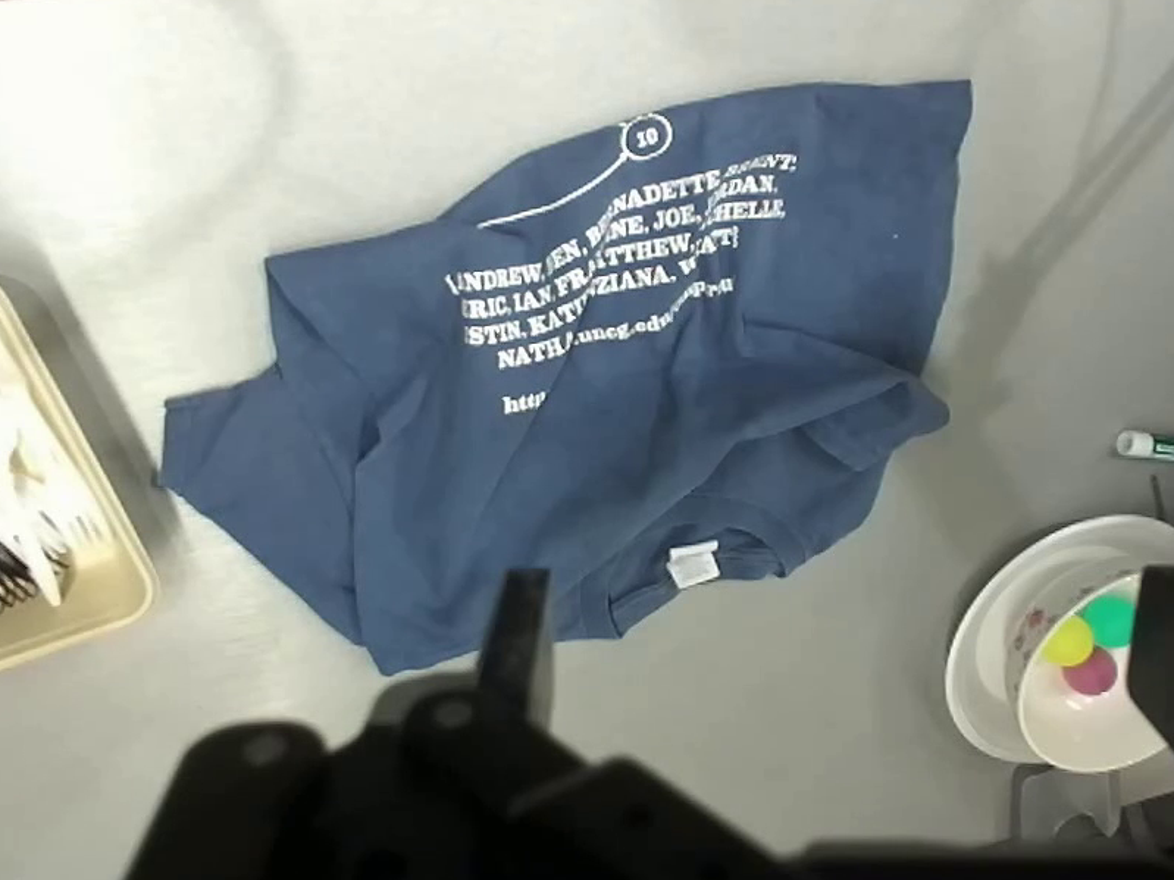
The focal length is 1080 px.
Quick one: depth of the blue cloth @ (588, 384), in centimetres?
66.2 cm
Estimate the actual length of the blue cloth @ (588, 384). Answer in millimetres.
492 mm
